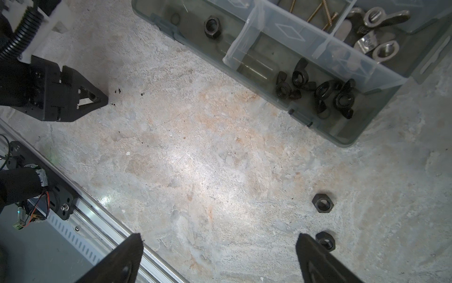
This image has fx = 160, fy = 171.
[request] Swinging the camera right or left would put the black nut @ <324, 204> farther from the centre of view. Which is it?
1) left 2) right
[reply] 1
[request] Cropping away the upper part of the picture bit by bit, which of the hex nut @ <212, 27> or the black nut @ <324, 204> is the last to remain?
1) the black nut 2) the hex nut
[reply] 1
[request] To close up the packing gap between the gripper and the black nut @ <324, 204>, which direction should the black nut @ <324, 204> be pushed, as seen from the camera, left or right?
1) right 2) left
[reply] 2
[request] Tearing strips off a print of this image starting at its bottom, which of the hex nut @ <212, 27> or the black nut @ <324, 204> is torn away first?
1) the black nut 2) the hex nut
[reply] 1
